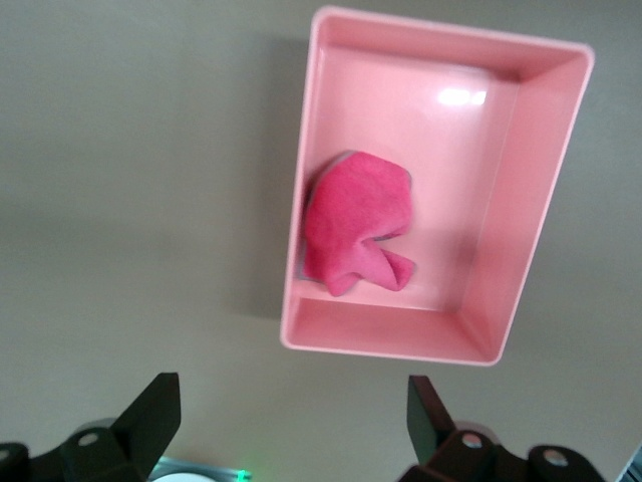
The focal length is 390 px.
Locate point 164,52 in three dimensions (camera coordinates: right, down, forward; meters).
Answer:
(-0.168, -0.200, 0.406)

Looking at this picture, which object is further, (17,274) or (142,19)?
(17,274)

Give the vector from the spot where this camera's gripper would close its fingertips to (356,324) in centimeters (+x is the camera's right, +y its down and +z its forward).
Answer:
(5.1, 4.1, 31.2)

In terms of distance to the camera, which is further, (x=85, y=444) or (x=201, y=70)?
(x=201, y=70)

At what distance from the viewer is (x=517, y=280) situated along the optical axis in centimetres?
40.7

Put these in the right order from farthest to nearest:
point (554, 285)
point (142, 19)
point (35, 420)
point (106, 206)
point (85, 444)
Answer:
1. point (35, 420)
2. point (554, 285)
3. point (106, 206)
4. point (142, 19)
5. point (85, 444)

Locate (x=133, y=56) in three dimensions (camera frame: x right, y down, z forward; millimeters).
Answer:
(-200, -196, 406)

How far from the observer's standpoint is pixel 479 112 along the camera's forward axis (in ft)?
1.425

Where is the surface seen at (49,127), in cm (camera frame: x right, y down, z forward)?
(-30.5, -12.8, 42.7)

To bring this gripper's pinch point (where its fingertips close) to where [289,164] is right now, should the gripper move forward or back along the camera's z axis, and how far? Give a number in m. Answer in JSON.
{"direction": "forward", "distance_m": 0.284}

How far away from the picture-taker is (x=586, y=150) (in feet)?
1.465

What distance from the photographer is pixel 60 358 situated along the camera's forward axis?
528 mm

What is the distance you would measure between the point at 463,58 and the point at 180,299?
0.433 meters

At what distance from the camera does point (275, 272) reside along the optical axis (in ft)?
1.615

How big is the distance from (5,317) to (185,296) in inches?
9.48

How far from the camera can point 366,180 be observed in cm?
44.2

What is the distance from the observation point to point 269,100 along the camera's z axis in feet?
1.392

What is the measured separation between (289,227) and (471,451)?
1.277 feet

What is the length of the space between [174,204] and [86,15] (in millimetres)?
208

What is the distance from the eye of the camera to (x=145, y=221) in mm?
466

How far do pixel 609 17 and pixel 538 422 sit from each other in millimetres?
538

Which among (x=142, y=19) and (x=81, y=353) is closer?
(x=142, y=19)

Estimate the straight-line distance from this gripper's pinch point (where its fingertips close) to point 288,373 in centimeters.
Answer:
40.1

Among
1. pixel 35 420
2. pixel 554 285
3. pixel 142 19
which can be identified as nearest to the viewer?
pixel 142 19

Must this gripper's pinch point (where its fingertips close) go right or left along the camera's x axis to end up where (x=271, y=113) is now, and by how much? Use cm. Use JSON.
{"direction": "left", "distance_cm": 4.7}

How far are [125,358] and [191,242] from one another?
201mm

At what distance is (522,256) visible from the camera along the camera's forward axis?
401 millimetres
